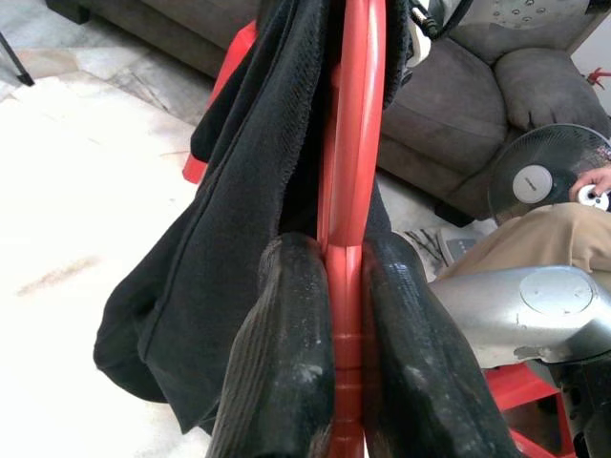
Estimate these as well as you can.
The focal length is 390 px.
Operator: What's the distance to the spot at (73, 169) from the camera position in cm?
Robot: 97.0cm
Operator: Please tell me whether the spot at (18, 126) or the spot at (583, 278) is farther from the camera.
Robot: the spot at (18, 126)
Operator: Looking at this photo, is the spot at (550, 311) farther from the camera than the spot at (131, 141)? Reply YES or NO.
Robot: NO
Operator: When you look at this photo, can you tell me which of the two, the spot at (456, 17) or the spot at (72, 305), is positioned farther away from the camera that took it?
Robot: the spot at (72, 305)
